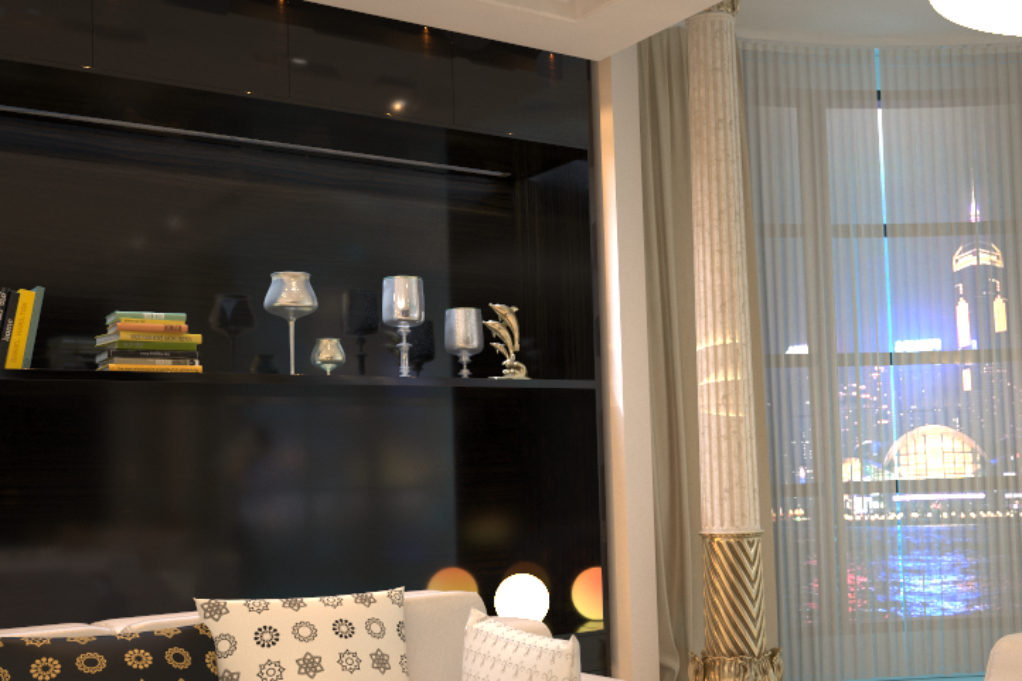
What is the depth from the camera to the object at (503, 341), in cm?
479.4
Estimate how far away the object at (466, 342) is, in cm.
496.5
